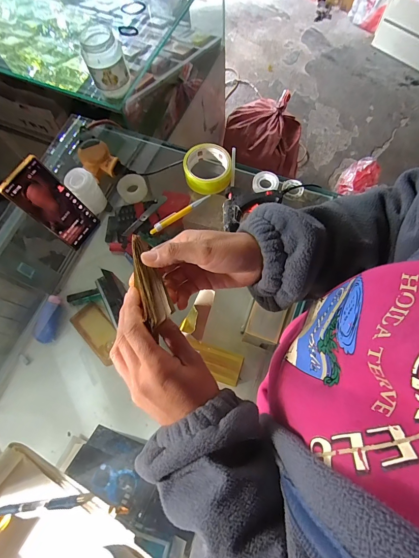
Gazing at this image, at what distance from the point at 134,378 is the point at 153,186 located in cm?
73.1

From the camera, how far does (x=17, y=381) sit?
2.285 feet

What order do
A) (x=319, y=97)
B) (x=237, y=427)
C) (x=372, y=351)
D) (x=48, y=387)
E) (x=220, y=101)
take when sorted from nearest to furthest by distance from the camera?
(x=372, y=351) → (x=237, y=427) → (x=48, y=387) → (x=220, y=101) → (x=319, y=97)

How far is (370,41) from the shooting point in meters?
1.696

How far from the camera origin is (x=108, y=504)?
424mm

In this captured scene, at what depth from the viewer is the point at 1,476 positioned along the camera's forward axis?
0.424 m

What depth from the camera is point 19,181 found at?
0.449m

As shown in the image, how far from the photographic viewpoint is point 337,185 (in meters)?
1.457

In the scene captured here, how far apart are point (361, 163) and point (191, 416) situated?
1.522 metres

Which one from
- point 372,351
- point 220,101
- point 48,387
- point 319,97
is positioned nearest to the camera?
point 372,351

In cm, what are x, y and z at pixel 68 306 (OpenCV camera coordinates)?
(-34.6, 7.0, 74.6)

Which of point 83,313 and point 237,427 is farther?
point 83,313

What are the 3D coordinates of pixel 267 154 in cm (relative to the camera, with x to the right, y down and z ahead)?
(23.3, -49.7, 122.5)

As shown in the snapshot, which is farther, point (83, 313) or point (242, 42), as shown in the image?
point (242, 42)

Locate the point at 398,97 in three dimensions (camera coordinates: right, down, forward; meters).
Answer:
(1.005, -0.961, 1.630)

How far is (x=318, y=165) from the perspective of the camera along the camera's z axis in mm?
1606

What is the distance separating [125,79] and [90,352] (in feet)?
1.988

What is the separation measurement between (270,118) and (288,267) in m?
1.167

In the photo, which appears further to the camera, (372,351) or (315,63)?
(315,63)

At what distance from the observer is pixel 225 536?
0.713 ft

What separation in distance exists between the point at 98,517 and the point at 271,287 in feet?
1.333

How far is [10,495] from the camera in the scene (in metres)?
0.426

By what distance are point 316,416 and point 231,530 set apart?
10.5 centimetres
